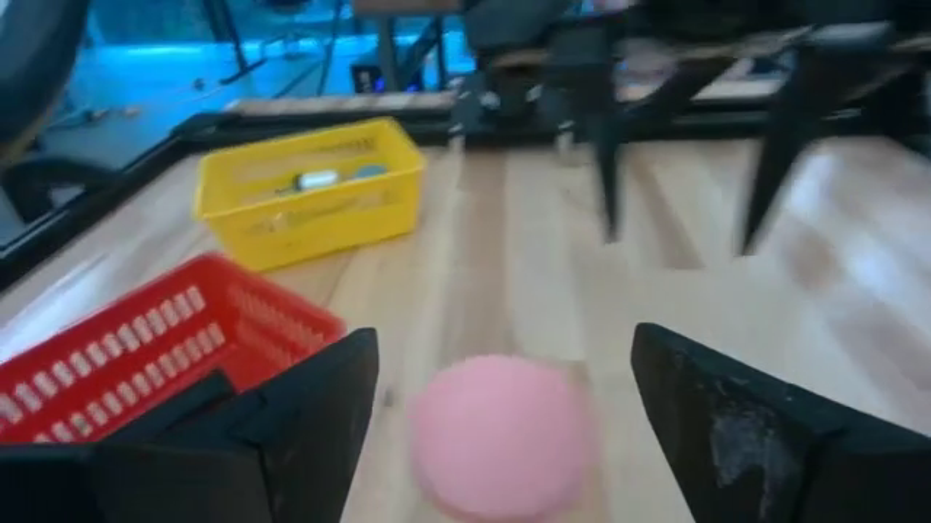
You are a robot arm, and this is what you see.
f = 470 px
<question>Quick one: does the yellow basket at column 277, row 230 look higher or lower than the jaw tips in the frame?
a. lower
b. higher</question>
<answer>b</answer>
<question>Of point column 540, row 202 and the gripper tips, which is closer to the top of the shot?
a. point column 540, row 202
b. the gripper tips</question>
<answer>a</answer>
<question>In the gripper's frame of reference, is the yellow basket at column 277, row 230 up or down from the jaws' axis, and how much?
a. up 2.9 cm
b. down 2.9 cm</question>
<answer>b</answer>
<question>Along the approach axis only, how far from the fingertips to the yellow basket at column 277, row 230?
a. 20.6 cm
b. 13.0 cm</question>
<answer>a</answer>
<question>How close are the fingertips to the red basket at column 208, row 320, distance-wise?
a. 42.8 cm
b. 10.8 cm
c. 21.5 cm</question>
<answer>c</answer>
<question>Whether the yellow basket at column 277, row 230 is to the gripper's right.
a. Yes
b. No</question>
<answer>b</answer>
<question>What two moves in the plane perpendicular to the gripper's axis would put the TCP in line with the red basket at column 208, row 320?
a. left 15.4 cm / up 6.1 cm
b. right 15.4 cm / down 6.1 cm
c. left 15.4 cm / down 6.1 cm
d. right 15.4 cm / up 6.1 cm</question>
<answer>c</answer>
